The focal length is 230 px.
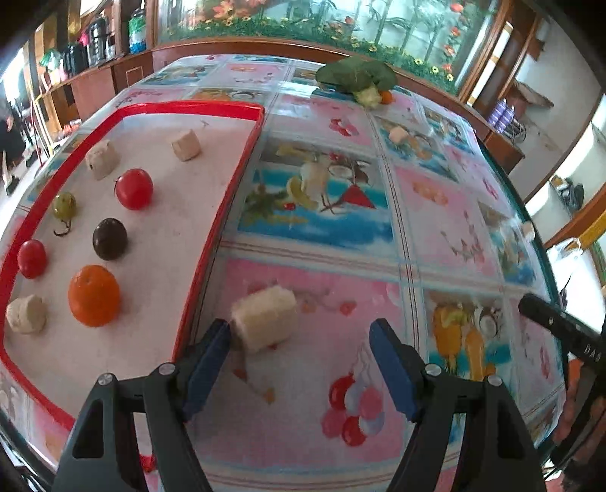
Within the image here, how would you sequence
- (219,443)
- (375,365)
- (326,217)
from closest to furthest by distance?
1. (219,443)
2. (375,365)
3. (326,217)

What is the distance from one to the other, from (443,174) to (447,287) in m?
0.182

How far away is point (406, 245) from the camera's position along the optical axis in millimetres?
178

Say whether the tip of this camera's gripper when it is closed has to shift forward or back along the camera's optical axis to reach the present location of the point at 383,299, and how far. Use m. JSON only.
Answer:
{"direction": "forward", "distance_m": 0.019}

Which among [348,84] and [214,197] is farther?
[348,84]

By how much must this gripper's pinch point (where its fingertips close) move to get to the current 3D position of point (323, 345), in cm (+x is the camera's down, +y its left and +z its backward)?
(1.4, -1.4, 0.2)

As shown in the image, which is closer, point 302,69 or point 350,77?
point 350,77

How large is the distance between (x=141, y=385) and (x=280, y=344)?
3.07 inches

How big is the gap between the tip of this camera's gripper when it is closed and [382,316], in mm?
56

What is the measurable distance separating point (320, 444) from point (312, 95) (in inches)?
16.21

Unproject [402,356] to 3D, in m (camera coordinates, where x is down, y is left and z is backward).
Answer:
(0.038, -0.041, -0.080)

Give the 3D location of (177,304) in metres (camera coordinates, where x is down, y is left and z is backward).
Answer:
(0.025, 0.071, -0.120)

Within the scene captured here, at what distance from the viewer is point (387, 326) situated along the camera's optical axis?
101 mm

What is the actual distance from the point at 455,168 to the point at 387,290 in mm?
276

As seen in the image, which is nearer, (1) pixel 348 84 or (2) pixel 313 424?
(2) pixel 313 424

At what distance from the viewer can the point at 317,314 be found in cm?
13.7

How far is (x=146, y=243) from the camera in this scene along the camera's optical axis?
133mm

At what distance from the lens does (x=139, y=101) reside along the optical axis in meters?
0.232

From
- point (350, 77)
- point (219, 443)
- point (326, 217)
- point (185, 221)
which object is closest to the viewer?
point (219, 443)

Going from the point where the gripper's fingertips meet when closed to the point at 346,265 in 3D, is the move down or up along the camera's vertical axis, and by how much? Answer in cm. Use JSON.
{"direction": "up", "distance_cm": 3.2}

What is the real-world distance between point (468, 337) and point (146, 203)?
27.1cm

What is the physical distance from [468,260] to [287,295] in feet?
0.629

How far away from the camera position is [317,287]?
0.477 feet

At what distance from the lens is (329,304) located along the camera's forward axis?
0.463 ft

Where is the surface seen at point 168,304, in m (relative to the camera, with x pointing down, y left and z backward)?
(0.026, 0.076, -0.119)

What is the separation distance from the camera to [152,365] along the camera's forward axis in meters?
0.100

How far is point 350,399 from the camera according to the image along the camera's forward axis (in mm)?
114
